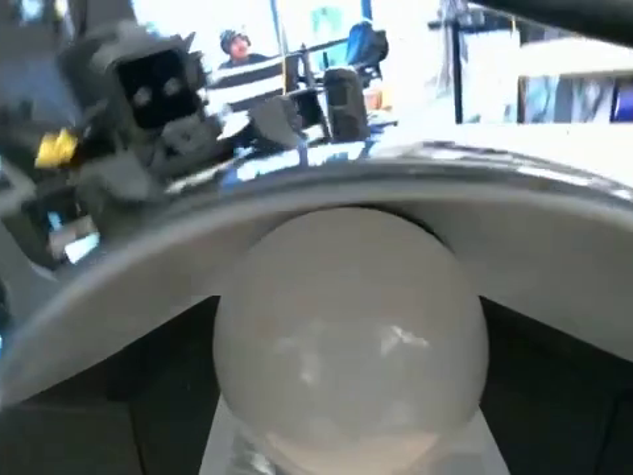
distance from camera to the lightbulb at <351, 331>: 7.7 cm
